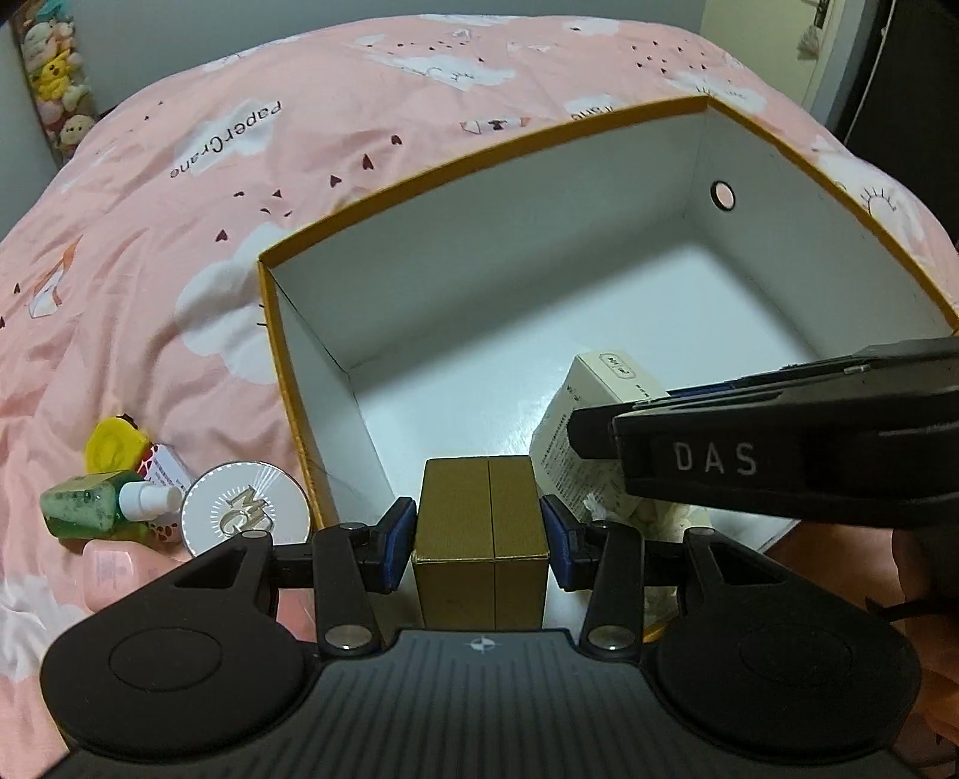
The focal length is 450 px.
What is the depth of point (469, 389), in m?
0.269
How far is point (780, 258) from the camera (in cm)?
24.1
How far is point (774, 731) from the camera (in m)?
0.034
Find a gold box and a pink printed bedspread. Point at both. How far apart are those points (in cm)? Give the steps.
Gold box: at (480, 555), depth ≈ 12.1 cm
Pink printed bedspread: at (131, 296), depth ≈ 26.1 cm
Gap across the image ≈ 29.8 cm
Depth gap = 26.1 − 12.1 = 14.0 cm
Distance = √(gap across the image² + depth gap²) = √(29.8² + 14.0²) = 32.9 cm
